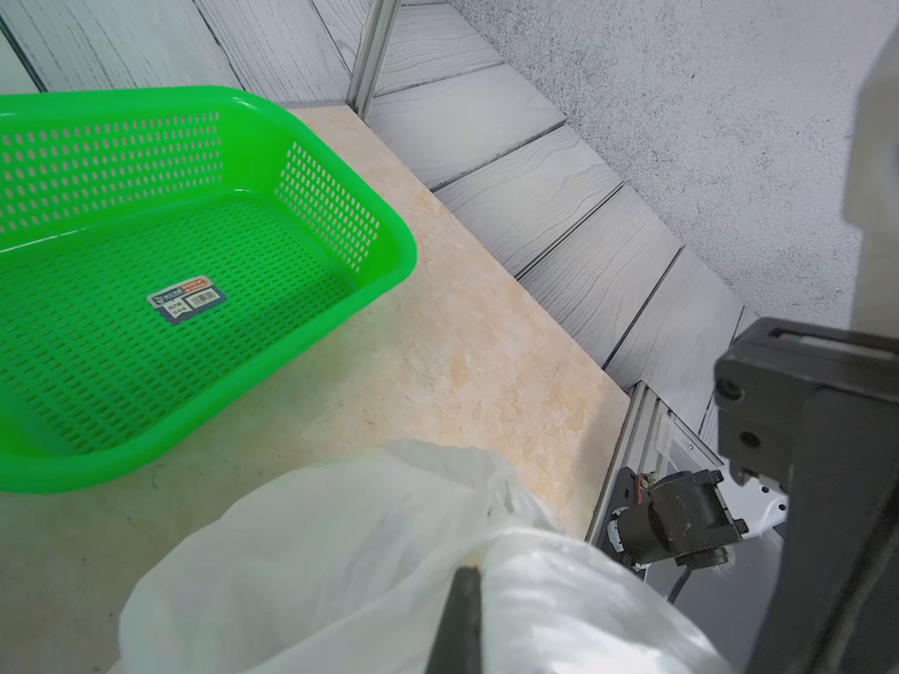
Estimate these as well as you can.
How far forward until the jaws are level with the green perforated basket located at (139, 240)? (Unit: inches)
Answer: roughly 12.4 inches
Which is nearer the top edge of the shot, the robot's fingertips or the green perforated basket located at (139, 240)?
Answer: the green perforated basket located at (139, 240)
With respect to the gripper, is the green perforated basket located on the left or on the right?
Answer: left
